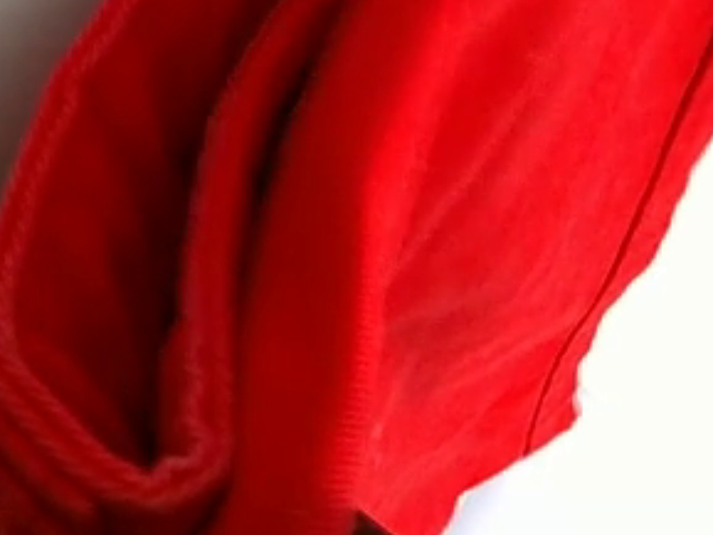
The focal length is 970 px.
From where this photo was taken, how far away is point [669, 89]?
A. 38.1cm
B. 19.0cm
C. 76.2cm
B.

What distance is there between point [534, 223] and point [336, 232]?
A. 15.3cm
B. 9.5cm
B.

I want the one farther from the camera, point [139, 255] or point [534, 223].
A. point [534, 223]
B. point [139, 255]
A.

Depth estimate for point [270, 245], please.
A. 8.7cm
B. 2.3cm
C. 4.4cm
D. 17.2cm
A.

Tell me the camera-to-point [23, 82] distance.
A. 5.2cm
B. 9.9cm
B.

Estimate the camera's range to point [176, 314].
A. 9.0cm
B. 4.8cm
A.

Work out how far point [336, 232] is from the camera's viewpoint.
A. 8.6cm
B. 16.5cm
A.

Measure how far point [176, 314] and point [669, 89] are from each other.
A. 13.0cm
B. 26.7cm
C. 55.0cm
A.

